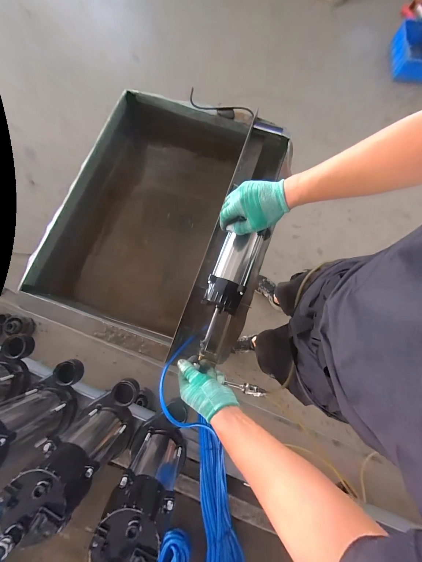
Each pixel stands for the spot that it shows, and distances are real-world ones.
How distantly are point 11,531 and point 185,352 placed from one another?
351mm

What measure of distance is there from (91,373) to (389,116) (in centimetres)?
233.9

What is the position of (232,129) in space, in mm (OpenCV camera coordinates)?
(68, -485, 685)

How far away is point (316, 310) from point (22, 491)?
1.655 feet

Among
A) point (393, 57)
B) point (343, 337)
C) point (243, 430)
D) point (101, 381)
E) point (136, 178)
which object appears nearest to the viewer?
point (343, 337)

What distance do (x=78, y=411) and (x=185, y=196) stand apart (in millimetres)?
696

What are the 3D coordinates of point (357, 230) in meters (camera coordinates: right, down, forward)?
(0.983, -0.337, 1.437)

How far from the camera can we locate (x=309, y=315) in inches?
15.58

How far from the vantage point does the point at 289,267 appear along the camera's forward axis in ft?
4.658

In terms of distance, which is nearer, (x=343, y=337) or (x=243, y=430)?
(x=343, y=337)

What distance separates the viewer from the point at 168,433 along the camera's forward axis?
1.562ft

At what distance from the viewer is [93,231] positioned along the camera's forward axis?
2.440 ft

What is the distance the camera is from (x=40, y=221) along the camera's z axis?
4.435 ft

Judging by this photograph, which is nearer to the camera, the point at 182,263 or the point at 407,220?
the point at 182,263

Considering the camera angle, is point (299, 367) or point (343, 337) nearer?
point (343, 337)

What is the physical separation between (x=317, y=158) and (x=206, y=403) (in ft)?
5.406

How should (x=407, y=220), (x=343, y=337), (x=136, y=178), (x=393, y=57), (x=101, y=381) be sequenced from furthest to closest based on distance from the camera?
1. (x=393, y=57)
2. (x=407, y=220)
3. (x=101, y=381)
4. (x=136, y=178)
5. (x=343, y=337)

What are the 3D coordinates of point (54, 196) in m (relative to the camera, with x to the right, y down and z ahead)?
(-1.076, -0.579, 1.471)

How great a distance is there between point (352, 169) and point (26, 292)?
30.30 inches

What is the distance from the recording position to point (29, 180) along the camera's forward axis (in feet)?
4.481

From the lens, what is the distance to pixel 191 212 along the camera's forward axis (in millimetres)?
768

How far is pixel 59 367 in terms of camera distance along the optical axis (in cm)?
47.9

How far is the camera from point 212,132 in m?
0.707
